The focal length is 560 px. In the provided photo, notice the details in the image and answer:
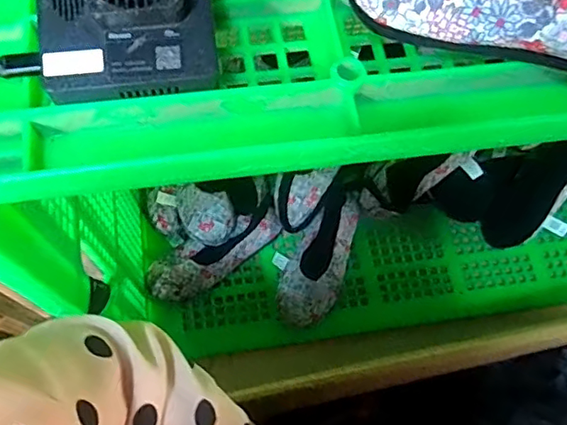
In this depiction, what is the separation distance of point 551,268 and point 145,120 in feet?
2.852

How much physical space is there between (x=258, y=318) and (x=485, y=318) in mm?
352

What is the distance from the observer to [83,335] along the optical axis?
29.9 cm

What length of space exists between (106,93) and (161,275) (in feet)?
1.969

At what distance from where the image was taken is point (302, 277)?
0.848 meters

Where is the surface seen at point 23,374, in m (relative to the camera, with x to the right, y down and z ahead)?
(-0.117, 0.072, 0.246)

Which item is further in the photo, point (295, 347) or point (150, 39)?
point (295, 347)

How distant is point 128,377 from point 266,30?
0.666ft

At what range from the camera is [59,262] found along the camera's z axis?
0.425 metres

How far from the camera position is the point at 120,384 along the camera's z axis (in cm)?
29.5

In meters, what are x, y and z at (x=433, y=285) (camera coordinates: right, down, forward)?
(0.240, 0.117, 0.911)

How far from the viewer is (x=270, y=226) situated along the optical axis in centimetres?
87.3

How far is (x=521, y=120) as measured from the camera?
274 millimetres

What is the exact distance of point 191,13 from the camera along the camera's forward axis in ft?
0.818

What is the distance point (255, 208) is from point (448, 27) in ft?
2.066

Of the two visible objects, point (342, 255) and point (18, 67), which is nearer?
point (18, 67)

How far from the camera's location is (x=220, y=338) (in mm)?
863

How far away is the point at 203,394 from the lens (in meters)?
0.330

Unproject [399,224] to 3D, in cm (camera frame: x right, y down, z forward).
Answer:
(19.1, 2.0, 93.5)

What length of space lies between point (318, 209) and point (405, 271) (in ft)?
0.568

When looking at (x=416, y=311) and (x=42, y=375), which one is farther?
(x=416, y=311)
